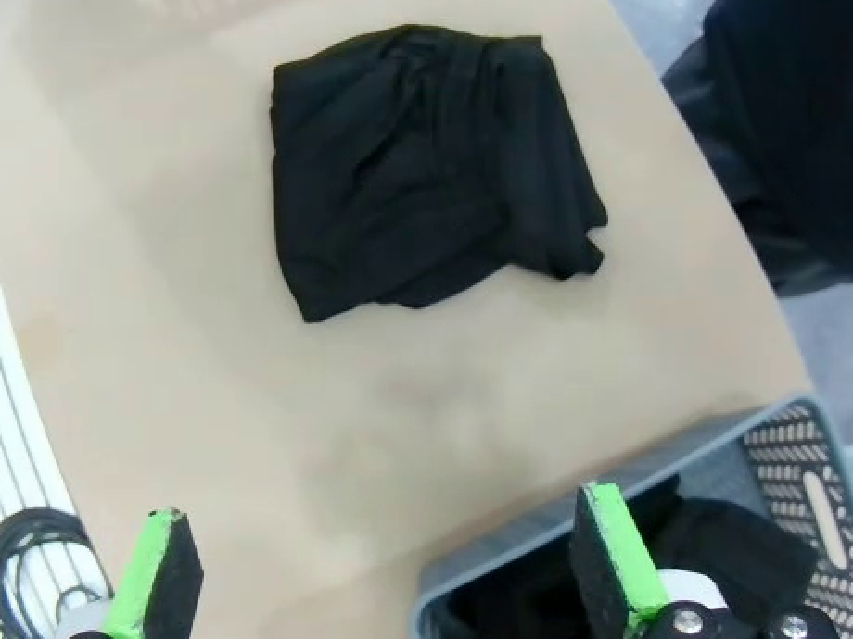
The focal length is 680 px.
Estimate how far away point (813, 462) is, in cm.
41.4
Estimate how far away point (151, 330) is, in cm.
50.0
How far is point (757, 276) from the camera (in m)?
0.529
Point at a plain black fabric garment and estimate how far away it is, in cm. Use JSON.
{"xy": [429, 160], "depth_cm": 48.6}
